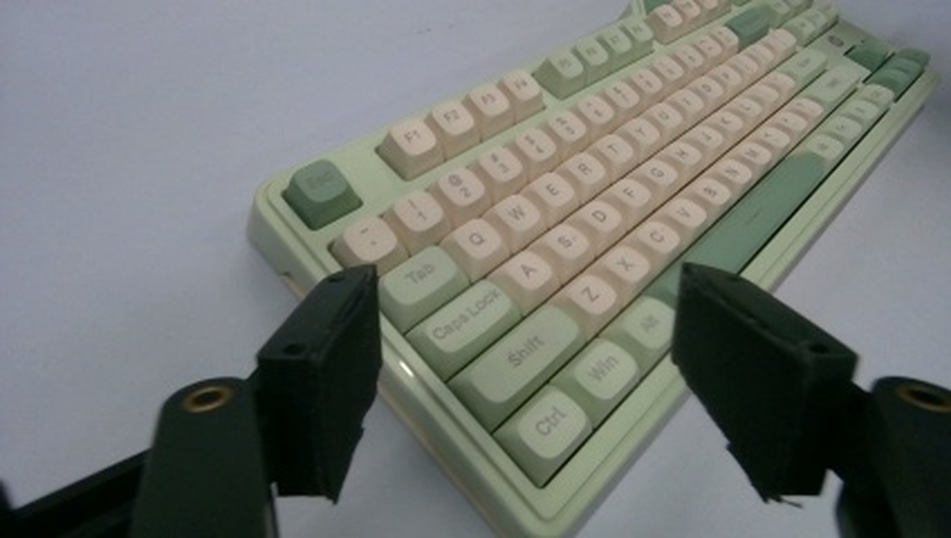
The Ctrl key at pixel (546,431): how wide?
22 mm

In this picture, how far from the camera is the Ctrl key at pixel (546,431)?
127 mm

